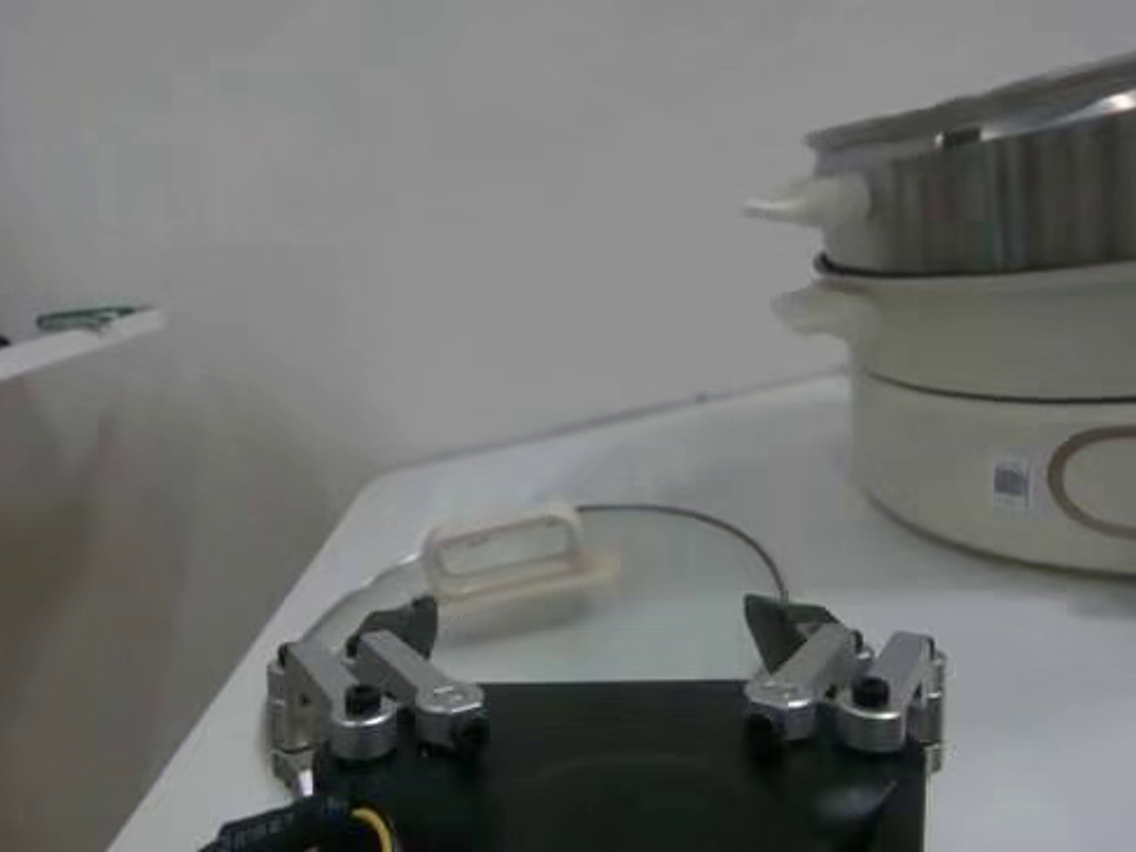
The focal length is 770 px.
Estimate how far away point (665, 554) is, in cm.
47.3
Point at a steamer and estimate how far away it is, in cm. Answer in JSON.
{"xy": [1071, 344], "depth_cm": 31.4}
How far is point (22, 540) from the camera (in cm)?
83.8
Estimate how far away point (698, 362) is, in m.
0.73
